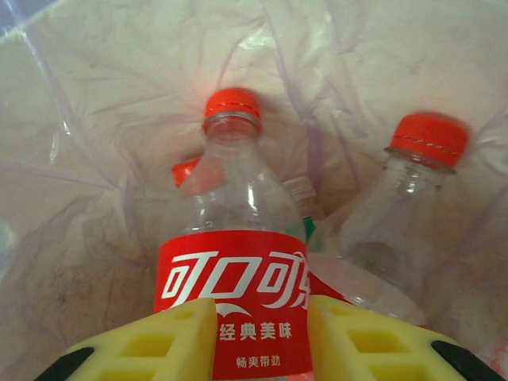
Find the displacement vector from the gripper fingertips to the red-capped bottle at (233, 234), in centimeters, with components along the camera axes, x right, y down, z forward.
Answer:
(-0.9, -2.2, 0.9)
